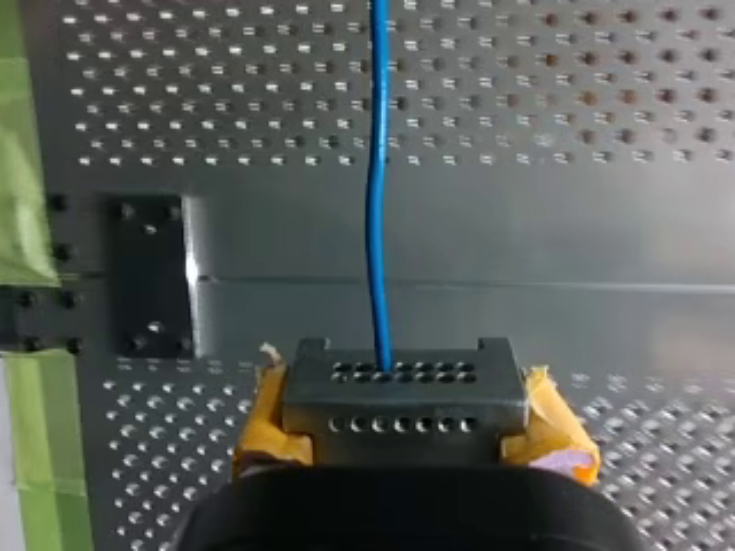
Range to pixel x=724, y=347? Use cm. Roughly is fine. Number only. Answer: 37
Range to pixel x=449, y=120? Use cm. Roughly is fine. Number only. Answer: 38
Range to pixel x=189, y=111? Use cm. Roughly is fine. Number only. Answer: 41
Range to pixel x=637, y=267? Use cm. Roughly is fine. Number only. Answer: 37
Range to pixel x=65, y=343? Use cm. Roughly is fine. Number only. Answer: 45
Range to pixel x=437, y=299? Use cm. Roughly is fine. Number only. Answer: 40
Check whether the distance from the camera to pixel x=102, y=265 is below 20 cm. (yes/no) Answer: No.
